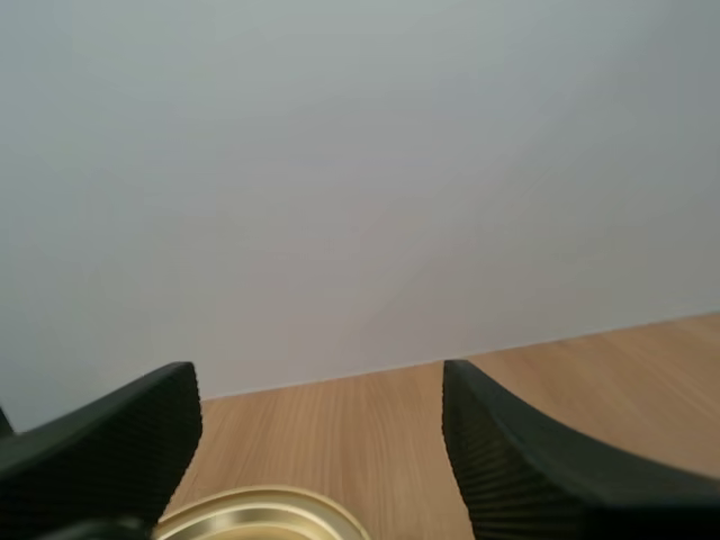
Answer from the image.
depth reading for the spot at pixel [470, 476]: 9.5 centimeters
the golden pot at [253, 516] depth from viewpoint: 25.8 centimeters
which farther the spot at pixel [33, 406] vs the spot at pixel [663, 412]: The spot at pixel [33, 406]
